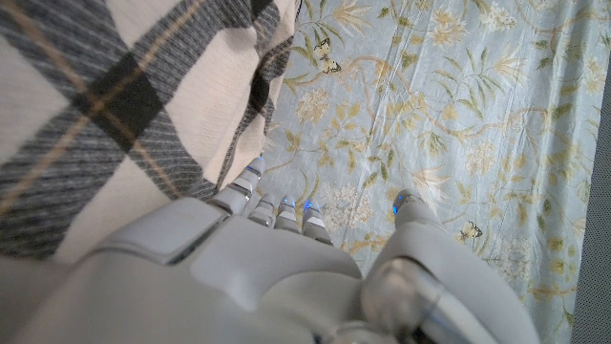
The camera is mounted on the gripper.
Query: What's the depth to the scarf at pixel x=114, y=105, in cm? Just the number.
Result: 11.1
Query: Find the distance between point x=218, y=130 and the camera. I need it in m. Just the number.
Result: 0.225
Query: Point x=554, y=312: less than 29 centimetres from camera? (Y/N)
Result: N
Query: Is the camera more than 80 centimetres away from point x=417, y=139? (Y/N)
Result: N
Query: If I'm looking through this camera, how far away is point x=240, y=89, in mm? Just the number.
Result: 241
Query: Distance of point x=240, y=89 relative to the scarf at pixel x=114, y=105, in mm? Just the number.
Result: 144
